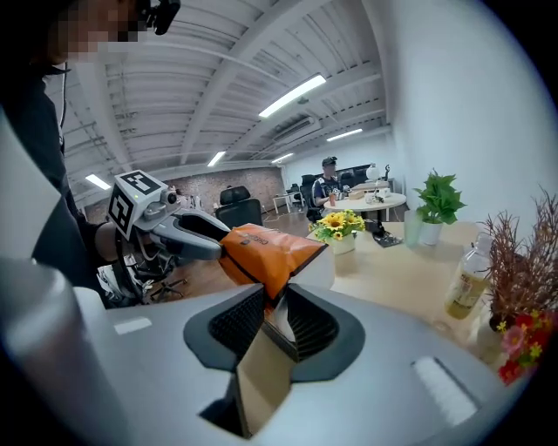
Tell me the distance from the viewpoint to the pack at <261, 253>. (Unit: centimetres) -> It's roughly 12 cm from the lens.
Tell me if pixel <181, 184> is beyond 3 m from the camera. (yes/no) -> yes
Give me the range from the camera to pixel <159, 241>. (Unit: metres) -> It's 0.14 m away.
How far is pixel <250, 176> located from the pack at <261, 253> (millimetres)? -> They're about 5907 mm apart.
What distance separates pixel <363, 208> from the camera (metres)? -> Estimated at 1.09 m.
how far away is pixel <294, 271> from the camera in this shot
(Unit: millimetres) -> Roughly 107 mm.
